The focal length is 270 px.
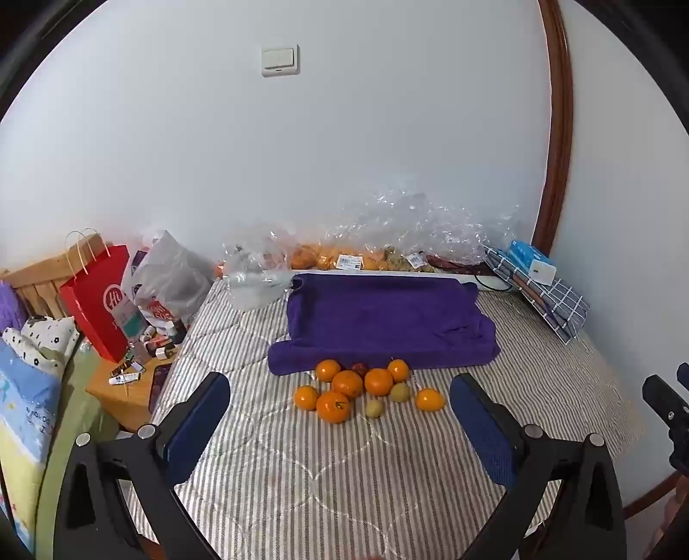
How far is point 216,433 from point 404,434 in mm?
246

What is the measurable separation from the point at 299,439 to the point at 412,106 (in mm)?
703

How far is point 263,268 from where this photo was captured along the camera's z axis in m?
0.51

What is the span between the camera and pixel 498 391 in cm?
34.9

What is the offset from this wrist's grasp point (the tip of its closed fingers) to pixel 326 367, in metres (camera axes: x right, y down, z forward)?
(-0.020, 0.062, 0.237)

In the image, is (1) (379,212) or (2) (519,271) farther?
(1) (379,212)

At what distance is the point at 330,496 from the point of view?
237 mm

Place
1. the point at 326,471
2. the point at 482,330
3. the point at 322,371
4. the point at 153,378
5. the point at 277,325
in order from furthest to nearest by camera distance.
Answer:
the point at 153,378 > the point at 277,325 > the point at 482,330 > the point at 322,371 > the point at 326,471

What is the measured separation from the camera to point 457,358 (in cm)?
38.4

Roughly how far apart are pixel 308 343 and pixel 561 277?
78.5cm

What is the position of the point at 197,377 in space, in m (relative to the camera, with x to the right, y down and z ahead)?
(-0.228, 0.125, 0.366)

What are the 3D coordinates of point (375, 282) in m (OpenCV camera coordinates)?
(0.072, -0.034, 0.545)

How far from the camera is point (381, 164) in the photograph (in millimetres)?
580

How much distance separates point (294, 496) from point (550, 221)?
0.94 metres

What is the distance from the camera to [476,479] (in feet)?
0.78

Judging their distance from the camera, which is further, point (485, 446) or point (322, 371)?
point (322, 371)

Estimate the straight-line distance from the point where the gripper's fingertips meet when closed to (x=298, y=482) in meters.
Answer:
0.22

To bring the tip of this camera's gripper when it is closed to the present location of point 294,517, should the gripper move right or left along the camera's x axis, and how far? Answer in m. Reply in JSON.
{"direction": "left", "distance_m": 0.050}

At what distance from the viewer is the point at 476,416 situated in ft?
0.27

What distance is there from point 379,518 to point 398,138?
2.338ft

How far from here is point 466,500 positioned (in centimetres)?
21.8

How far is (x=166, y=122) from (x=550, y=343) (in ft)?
3.43

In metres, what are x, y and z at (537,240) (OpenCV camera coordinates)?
(0.650, -0.193, 0.680)

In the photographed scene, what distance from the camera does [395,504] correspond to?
22.6 centimetres

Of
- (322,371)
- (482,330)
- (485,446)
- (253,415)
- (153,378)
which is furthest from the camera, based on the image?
(153,378)

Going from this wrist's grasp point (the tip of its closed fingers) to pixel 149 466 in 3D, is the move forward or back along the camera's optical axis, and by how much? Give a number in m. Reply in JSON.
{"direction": "back", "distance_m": 0.082}

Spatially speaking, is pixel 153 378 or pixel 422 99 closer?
pixel 422 99
